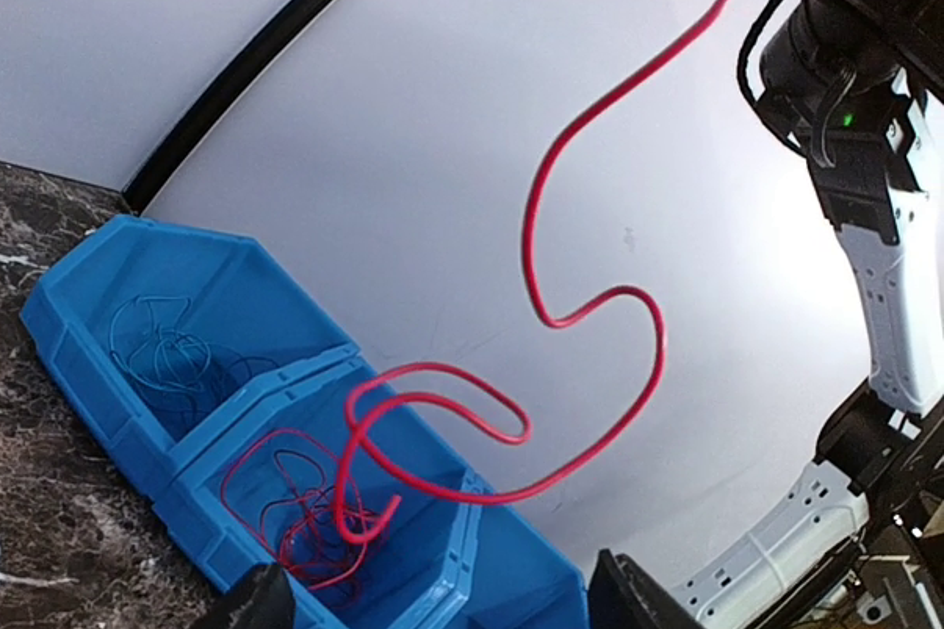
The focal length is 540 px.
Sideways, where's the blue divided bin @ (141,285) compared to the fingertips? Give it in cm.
Around 22.1 cm left.
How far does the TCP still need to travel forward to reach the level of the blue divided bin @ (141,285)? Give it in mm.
275 mm or so.
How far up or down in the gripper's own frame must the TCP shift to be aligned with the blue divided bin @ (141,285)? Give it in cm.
Move 4.8 cm down.
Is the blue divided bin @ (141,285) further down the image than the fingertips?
No.
